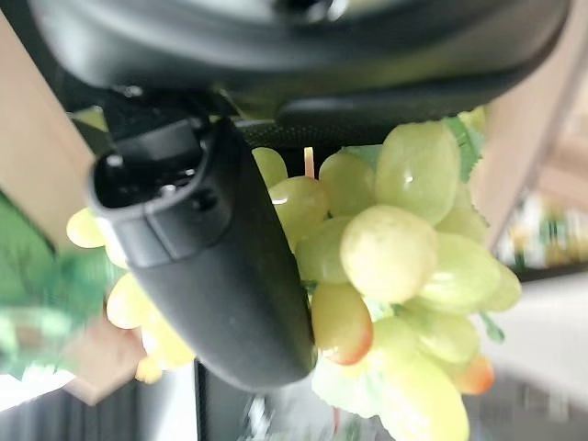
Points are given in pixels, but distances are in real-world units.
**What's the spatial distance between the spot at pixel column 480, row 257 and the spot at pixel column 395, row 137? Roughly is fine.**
I get 4 cm.

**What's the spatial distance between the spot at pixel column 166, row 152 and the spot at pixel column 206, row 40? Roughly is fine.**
I get 2 cm.

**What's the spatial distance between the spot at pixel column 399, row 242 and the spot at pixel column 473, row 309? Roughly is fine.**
I get 4 cm.

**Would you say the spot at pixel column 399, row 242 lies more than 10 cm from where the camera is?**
No.

